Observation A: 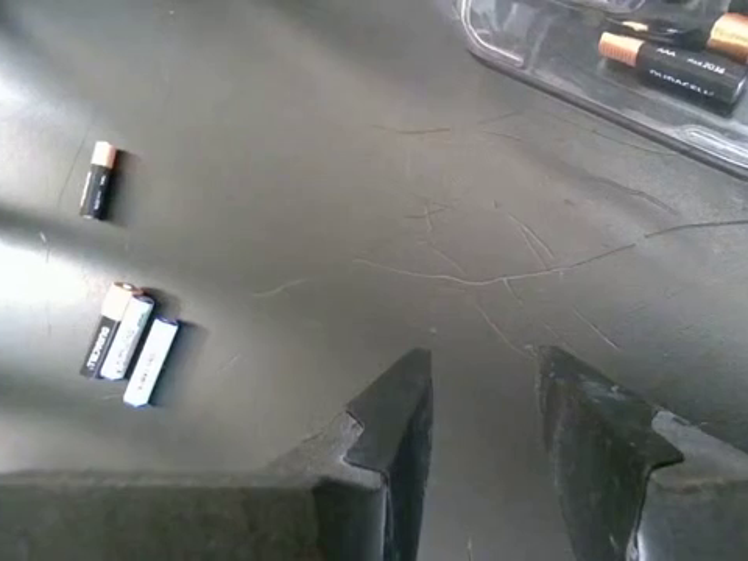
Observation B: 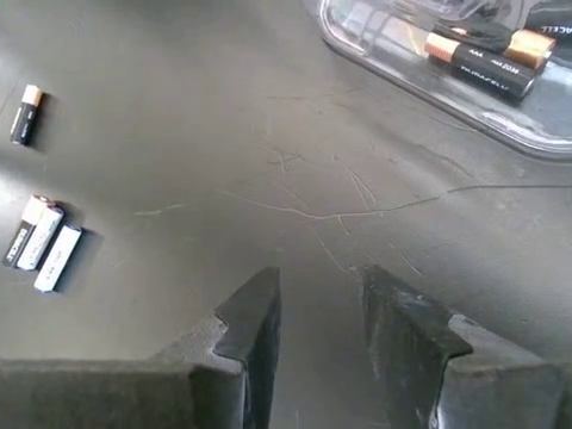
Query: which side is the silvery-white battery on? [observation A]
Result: left
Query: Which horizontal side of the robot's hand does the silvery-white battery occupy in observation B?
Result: left
